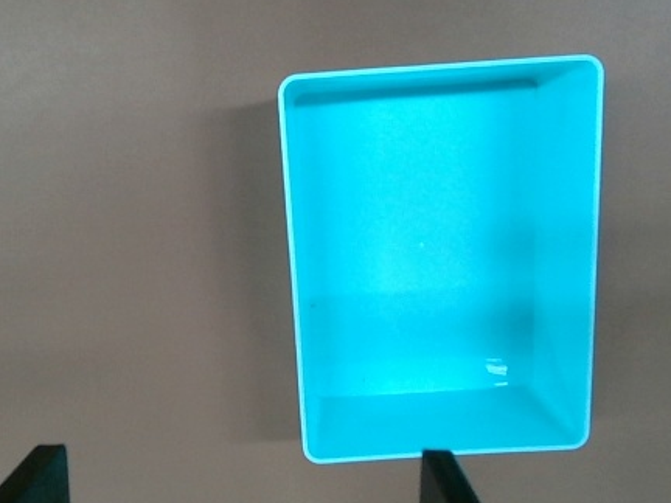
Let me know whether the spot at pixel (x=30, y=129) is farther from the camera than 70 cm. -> no
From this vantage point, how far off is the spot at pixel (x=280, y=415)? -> 56.6 cm
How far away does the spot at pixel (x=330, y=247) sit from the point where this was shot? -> 53.6 cm
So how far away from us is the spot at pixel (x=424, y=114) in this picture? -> 51.6 cm
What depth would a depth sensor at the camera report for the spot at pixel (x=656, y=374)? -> 57.4 cm
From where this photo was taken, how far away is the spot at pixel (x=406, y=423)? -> 53.1 cm
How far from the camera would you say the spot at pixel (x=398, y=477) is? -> 58.6 cm
